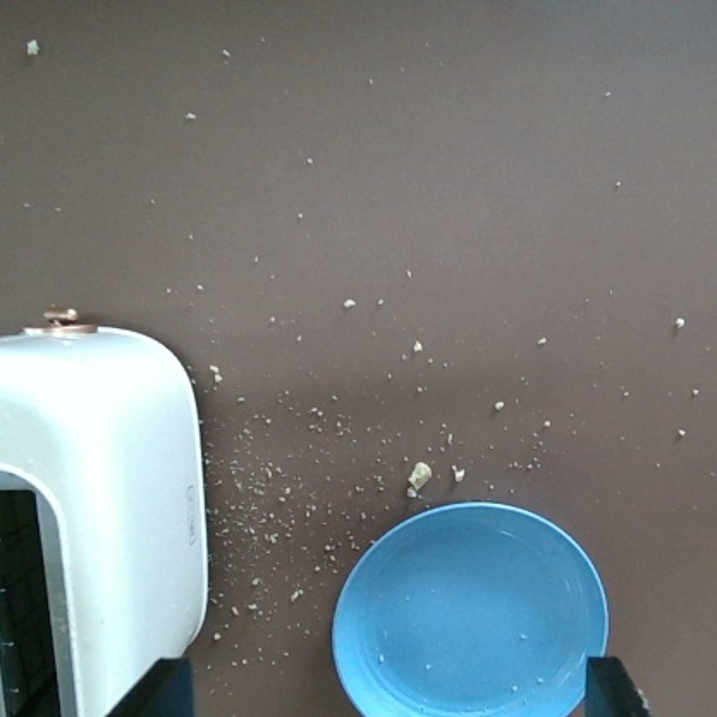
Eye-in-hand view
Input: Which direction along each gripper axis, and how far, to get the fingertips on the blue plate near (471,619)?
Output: 1.5 inches to the right; 4.5 inches down; 12.5 inches forward
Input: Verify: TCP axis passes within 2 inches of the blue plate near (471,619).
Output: No
